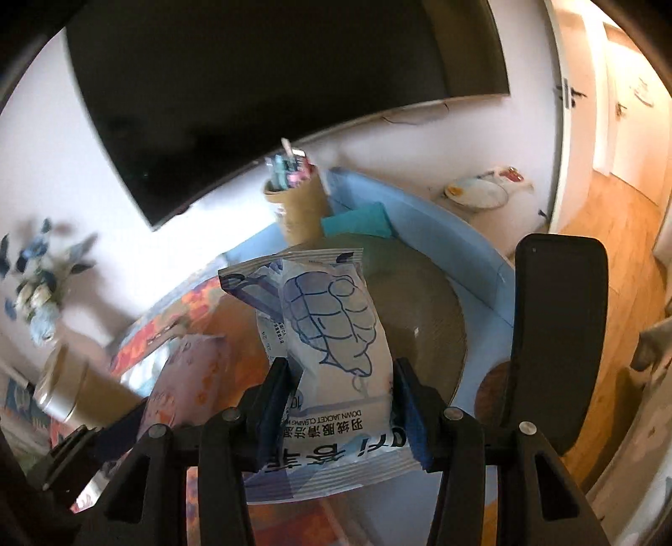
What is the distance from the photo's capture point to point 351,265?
137 mm

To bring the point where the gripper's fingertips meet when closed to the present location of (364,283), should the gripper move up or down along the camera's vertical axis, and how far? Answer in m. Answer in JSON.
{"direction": "up", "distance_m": 0.044}

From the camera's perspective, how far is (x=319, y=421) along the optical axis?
8.5 cm

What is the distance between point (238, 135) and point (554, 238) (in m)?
0.402

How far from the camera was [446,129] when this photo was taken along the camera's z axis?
58.1 cm

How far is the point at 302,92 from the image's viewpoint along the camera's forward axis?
30.9cm

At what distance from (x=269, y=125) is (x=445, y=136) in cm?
53.6

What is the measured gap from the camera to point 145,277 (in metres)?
0.449

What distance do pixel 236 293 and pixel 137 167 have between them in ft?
1.110

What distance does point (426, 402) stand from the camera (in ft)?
0.274

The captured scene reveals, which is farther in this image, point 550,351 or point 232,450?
point 550,351

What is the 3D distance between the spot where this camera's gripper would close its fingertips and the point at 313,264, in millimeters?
55

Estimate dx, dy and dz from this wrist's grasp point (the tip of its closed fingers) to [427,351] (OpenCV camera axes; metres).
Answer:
(0.068, 0.005, 0.061)

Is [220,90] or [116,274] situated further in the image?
[116,274]

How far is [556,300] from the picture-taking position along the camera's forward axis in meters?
0.123

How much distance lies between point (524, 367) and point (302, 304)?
0.150 m

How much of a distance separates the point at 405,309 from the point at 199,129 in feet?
1.207

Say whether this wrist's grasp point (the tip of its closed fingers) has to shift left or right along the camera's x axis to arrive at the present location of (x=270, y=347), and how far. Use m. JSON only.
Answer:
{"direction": "left", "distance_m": 0.037}

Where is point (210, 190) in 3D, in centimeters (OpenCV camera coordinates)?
(-20.0, -16.7, 34.4)

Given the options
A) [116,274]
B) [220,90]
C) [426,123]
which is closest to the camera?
[220,90]

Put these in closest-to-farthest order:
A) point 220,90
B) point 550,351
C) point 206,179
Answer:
point 550,351 < point 220,90 < point 206,179

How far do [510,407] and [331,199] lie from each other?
49.8cm

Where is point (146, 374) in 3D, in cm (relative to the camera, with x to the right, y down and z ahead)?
(-25.7, 10.3, 26.8)

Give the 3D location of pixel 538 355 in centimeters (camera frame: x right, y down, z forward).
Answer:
(13.3, 3.9, 13.2)

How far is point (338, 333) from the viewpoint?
107mm

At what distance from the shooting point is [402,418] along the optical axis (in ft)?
0.297

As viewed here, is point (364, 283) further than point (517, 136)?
No
